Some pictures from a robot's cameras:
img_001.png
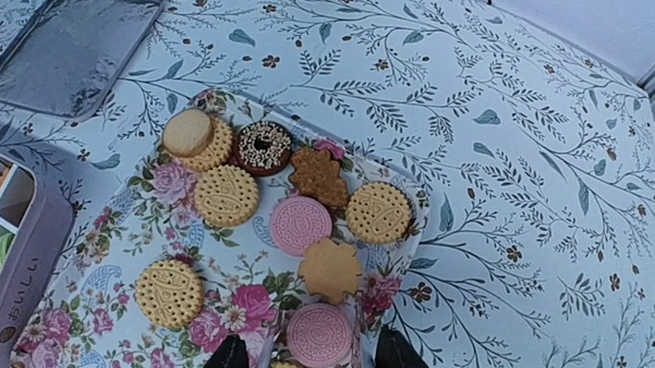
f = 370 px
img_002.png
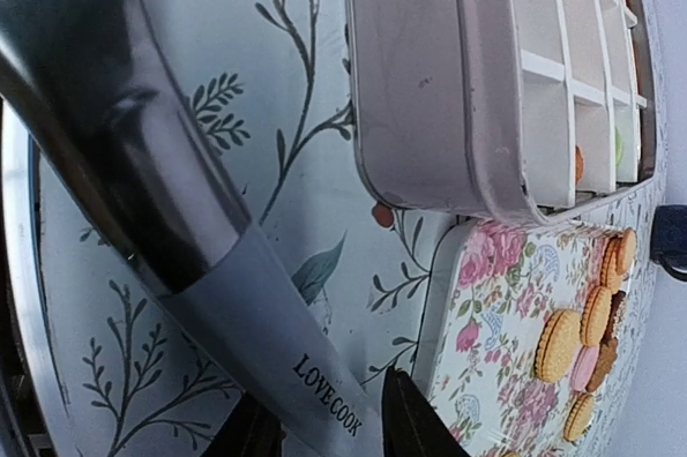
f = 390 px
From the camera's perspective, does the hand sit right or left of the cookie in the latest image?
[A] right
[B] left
[B] left

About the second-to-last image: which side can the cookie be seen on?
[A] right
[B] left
[B] left

